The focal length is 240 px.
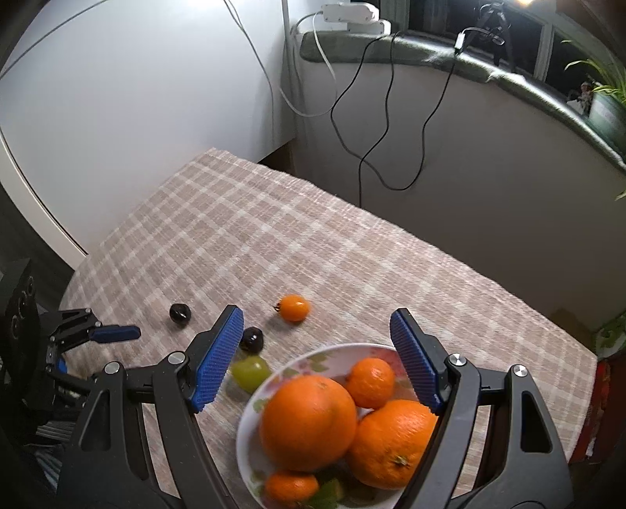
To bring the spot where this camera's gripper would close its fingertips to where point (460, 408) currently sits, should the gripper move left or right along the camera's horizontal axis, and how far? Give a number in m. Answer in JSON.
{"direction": "right", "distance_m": 0.040}

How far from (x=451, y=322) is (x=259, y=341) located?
194mm

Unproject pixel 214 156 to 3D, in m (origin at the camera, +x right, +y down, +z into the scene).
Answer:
(-0.193, -0.175, 0.411)

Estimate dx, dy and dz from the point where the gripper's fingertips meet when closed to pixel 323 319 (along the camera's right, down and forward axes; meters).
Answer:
(0.007, 0.034, 0.100)

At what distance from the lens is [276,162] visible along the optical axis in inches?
28.79

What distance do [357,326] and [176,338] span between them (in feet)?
0.628

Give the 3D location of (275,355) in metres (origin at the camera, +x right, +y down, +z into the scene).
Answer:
(-0.037, 0.102, 0.210)

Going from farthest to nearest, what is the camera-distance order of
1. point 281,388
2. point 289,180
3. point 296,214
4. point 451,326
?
point 289,180, point 296,214, point 451,326, point 281,388

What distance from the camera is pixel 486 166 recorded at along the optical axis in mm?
381

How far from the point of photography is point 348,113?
1.611ft

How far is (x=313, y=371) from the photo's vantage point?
175 millimetres

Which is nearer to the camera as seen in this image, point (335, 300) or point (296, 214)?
point (335, 300)

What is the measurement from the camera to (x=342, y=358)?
0.587 ft

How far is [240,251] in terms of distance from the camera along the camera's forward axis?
281mm

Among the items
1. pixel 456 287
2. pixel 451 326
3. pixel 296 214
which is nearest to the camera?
pixel 451 326

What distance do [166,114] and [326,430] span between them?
504 millimetres

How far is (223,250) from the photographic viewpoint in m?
0.284

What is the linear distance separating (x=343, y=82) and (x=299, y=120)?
20.3 cm

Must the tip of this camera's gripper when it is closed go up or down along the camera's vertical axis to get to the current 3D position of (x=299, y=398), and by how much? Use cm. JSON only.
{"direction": "down", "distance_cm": 5.3}

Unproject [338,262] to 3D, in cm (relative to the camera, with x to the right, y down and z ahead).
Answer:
(2.7, 1.7, 26.6)

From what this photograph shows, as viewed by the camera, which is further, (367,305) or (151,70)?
(151,70)

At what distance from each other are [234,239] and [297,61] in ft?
1.607

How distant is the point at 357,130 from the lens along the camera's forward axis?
0.509m

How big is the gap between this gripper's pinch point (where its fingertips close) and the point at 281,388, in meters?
0.060

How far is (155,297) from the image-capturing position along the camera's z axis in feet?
0.805

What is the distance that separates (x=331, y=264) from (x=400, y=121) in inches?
14.34

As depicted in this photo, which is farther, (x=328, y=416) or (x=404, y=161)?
(x=404, y=161)
